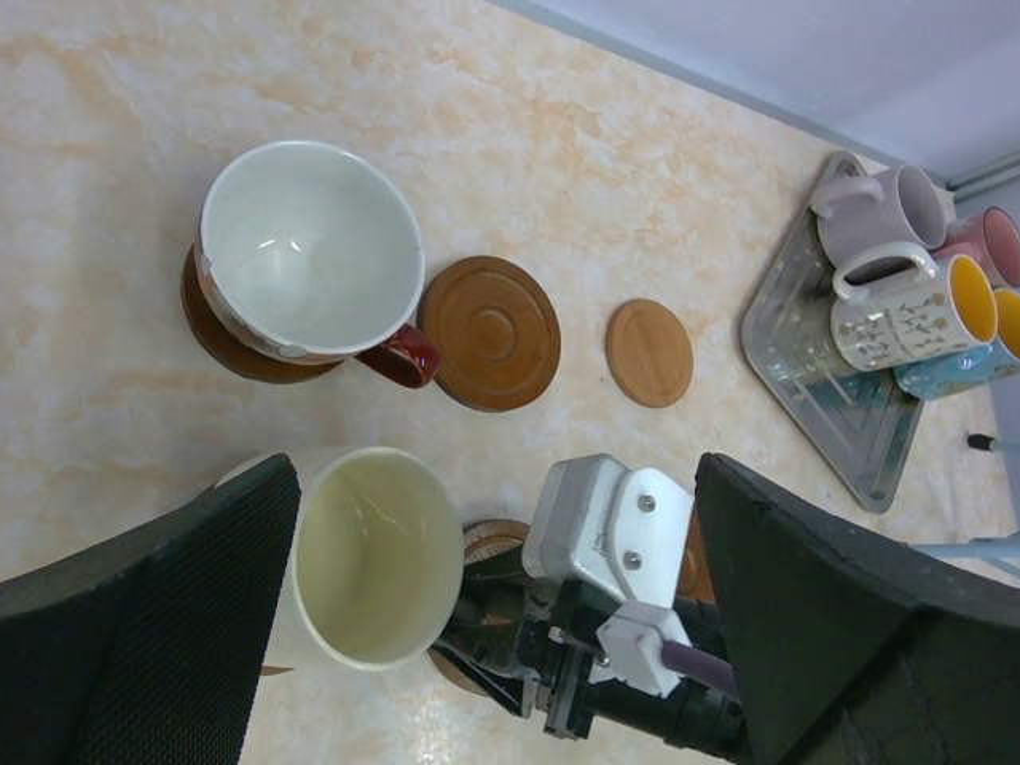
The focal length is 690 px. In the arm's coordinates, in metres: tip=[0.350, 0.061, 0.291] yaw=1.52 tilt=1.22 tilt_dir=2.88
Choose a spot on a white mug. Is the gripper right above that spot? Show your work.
White mug: pixel (368, 593)
Spot straight below the gripper: (250, 541)
Offset right in the image ~ 0.036 m
Offset up in the image ~ -0.027 m
Image right, in the arm's axes = (cos(yaw), sin(yaw)) = (cos(1.52), sin(1.52)) = (0.051, 0.999)
Image up, in the arm's axes = (-sin(yaw), cos(yaw)) = (-0.999, 0.051)
Move = offset right * image right + offset up * image up = 0.036 * (0.051, 0.999) + (-0.027) * (-0.999, 0.051) = (0.029, 0.035) m
Target = tip + move = (0.350, 0.061) + (0.029, 0.035) = (0.379, 0.096) m
Length of the move = sqrt(0.029**2 + 0.035**2) = 0.045 m
Lined up (within 0.02 m)? 0.045 >= 0.02, so no
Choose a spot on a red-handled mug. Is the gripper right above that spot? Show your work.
Red-handled mug: pixel (308, 247)
Spot straight below the gripper: (250, 541)
Offset right in the image ~ 0.011 m
Offset up in the image ~ 0.167 m
Image right, in the arm's axes = (cos(yaw), sin(yaw)) = (cos(1.52), sin(1.52)) = (0.051, 0.999)
Image up, in the arm's axes = (-sin(yaw), cos(yaw)) = (-0.999, 0.051)
Move = offset right * image right + offset up * image up = 0.011 * (0.051, 0.999) + 0.167 * (-0.999, 0.051) = (-0.166, 0.020) m
Target = tip + move = (0.350, 0.061) + (-0.166, 0.020) = (0.184, 0.081) m
Length of the move = sqrt((-0.166)**2 + 0.020**2) = 0.167 m
Lined up (within 0.02 m)? 0.167 >= 0.02, so no
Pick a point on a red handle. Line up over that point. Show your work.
Red handle: pixel (402, 359)
Spot straight below the gripper: (250, 541)
Offset right in the image ~ 0.054 m
Offset up in the image ~ 0.091 m
Image right, in the arm's axes = (cos(yaw), sin(yaw)) = (cos(1.52), sin(1.52)) = (0.051, 0.999)
Image up, in the arm's axes = (-sin(yaw), cos(yaw)) = (-0.999, 0.051)
Move = offset right * image right + offset up * image up = 0.054 * (0.051, 0.999) + 0.091 * (-0.999, 0.051) = (-0.088, 0.059) m
Target = tip + move = (0.350, 0.061) + (-0.088, 0.059) = (0.262, 0.120) m
Length of the move = sqrt((-0.088)**2 + 0.059**2) = 0.106 m
Lined up before the move (within 0.02 m)? 0.106 >= 0.02, so no
